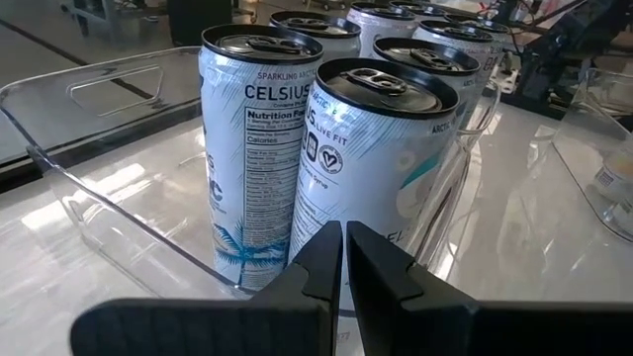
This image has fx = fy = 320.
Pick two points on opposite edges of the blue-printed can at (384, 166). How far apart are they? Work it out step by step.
Physical size ≈ 5.1 cm
Edges: (300, 156), (435, 172)
Apparent size = √((435 − 300)² + (172 − 156)²) = 136 px
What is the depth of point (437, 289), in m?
0.062
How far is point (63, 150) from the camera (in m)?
0.291
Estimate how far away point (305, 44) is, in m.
0.156
